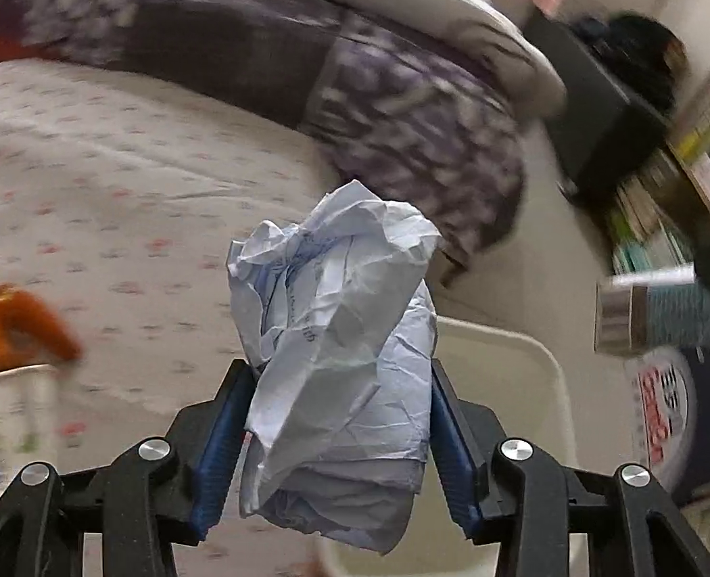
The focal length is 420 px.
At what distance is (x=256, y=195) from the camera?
0.350 meters

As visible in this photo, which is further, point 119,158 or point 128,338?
point 119,158

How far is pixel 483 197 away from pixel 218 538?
45.5 cm

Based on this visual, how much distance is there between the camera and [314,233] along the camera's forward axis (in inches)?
4.60

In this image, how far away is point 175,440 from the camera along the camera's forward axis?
0.080 metres

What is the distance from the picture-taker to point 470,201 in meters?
0.485

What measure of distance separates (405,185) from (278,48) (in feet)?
0.713

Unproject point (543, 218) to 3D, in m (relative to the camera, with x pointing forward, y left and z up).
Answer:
(1.031, -0.509, 0.182)

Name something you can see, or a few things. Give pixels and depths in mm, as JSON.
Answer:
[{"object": "flowered sheet", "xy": [82, 178], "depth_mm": 292}, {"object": "crumpled pale blue paper ball", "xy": [339, 327], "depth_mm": 96}, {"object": "white bin", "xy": [501, 361], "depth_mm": 380}, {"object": "paper cup", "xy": [7, 422], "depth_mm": 162}]

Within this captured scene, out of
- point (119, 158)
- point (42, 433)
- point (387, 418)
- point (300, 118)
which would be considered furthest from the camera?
point (300, 118)

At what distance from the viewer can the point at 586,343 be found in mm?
803

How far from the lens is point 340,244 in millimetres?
113

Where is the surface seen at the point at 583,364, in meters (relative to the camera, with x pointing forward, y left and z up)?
(0.764, -0.474, -0.162)

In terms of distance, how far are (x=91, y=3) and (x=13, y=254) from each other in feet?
1.304

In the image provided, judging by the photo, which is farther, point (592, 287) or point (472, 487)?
point (592, 287)

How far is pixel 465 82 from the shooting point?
1.508 feet

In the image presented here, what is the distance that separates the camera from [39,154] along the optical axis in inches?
11.25

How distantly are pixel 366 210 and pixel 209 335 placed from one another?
19.3 centimetres
